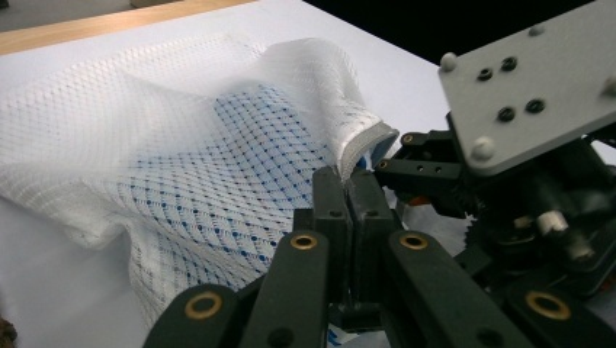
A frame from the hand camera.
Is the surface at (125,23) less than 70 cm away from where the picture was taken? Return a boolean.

true

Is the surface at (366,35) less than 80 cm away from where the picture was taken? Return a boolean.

true

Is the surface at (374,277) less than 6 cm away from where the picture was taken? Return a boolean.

false

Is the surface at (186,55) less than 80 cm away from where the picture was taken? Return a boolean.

true

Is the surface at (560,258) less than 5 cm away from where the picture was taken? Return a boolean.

false

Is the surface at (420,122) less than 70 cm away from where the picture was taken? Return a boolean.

true

